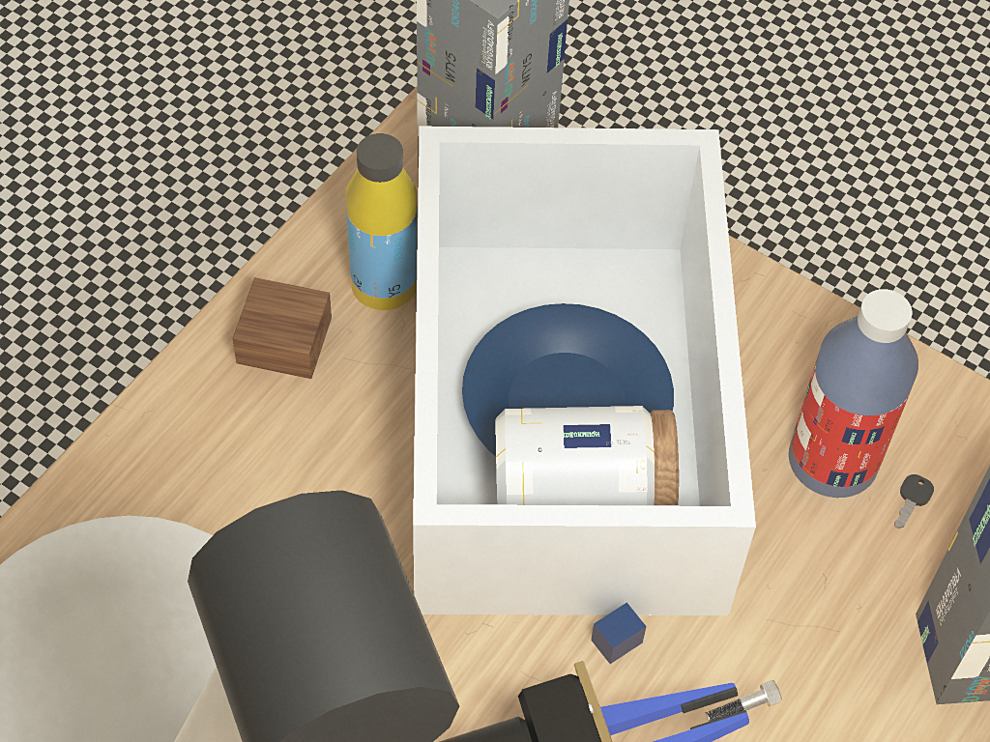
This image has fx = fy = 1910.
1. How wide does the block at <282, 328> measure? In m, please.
~0.06 metres
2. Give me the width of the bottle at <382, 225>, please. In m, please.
~0.05 metres
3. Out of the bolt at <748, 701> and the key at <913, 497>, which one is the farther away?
the key
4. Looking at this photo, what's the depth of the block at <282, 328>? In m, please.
~1.29 metres
